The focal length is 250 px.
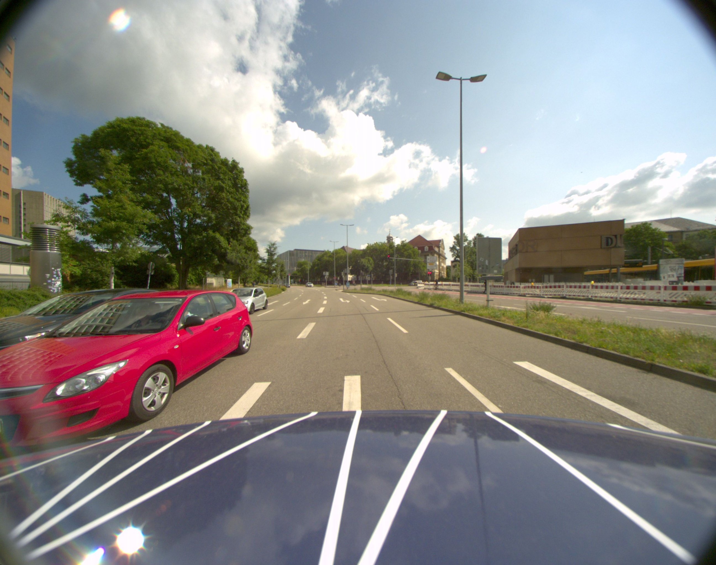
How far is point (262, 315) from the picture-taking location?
1368cm

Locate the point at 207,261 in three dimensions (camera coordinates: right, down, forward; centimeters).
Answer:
(-1626, -259, 2686)

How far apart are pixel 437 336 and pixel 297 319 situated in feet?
21.6

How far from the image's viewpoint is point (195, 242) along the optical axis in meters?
25.0

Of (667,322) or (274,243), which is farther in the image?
(274,243)

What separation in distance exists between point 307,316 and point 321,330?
4.08 m

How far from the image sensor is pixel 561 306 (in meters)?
14.5

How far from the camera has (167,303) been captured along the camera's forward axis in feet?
13.7

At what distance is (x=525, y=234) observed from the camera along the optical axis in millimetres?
29368

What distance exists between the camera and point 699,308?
1204 cm

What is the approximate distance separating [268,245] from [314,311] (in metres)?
21.0

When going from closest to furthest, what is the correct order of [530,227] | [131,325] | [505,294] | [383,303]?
[131,325] < [383,303] < [505,294] < [530,227]

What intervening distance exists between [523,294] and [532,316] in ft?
61.5

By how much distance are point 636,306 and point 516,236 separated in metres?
21.0

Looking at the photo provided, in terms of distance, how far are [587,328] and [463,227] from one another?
7.27 metres

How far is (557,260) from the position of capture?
2811 cm

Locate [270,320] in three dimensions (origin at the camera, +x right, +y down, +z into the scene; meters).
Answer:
(-4.11, 1.64, 11.54)

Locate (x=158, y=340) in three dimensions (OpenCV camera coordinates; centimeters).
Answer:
(-259, 72, 324)

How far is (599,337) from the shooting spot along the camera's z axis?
634cm

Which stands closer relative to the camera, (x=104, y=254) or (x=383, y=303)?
(x=104, y=254)

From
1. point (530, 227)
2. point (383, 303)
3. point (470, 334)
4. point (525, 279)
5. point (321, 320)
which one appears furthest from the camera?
point (525, 279)

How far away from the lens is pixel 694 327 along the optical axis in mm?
8169

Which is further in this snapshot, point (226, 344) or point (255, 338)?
point (255, 338)
